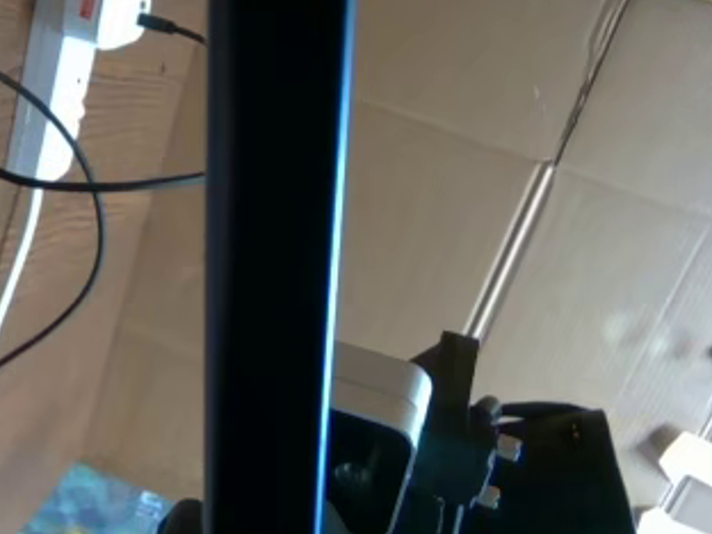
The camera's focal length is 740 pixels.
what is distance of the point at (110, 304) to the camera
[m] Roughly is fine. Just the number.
0.89

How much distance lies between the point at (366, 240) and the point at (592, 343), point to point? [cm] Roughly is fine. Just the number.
30

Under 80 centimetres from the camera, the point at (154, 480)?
No

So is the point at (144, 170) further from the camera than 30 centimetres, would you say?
Yes

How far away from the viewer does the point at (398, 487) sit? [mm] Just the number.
173

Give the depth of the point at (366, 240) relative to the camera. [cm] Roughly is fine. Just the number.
92

